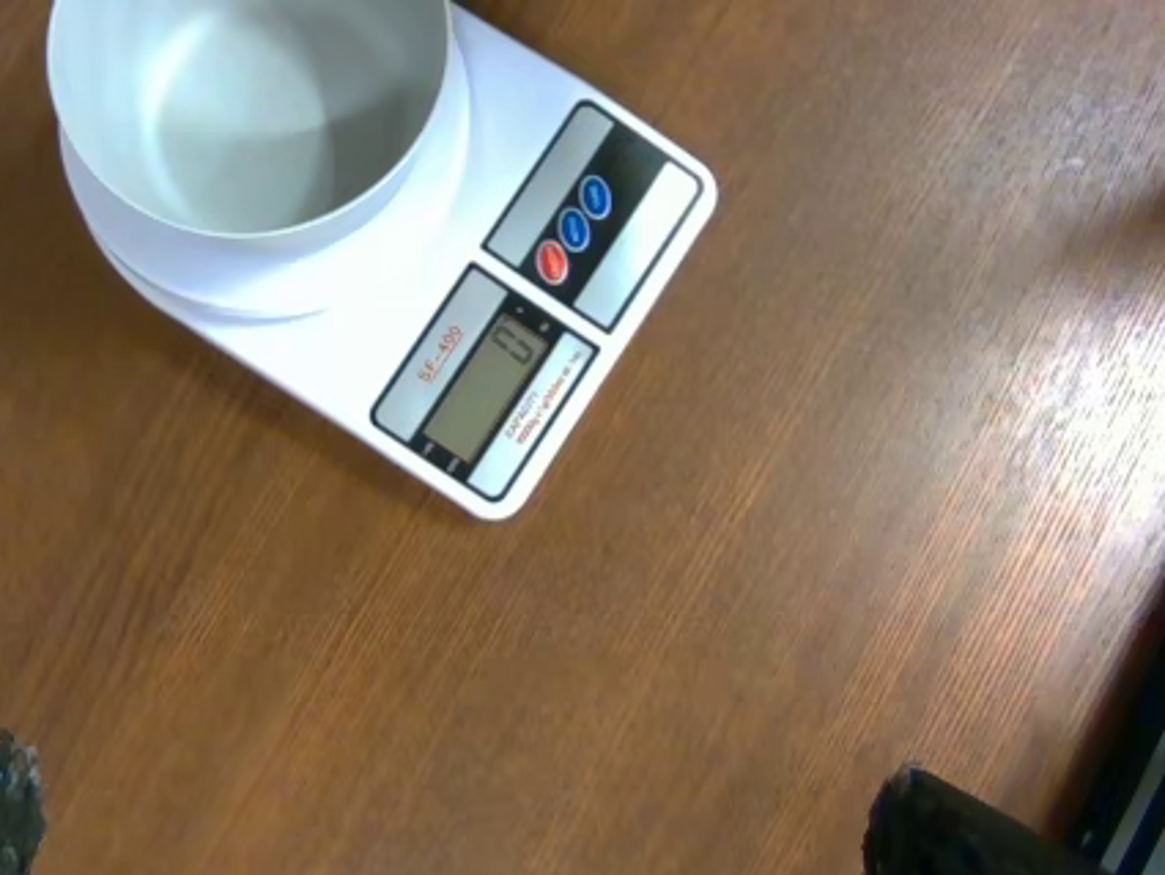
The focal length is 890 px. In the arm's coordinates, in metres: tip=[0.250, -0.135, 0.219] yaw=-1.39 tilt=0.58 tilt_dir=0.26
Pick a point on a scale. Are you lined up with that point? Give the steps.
Scale: at (494, 303)
Going straight down, the gripper lands at: (495, 665)
Error right in the image ~ 0.000 m
Error up in the image ~ 0.128 m
Image right, in the arm's axes = (cos(yaw), sin(yaw)) = (cos(-1.39), sin(-1.39)) = (0.180, -0.984)
Image up, in the arm's axes = (-sin(yaw), cos(yaw)) = (0.984, 0.180)
Move = error right * image right + error up * image up = 0.000 * (0.180, -0.984) + 0.128 * (0.984, 0.180) = (0.126, 0.023) m
Goal = tip + move = (0.250, -0.135) + (0.126, 0.023) = (0.376, -0.112) m
Length of the move = sqrt(0.126**2 + 0.023**2) = 0.128 m
Lined up (within 0.02 m)? 0.128 >= 0.02, so no
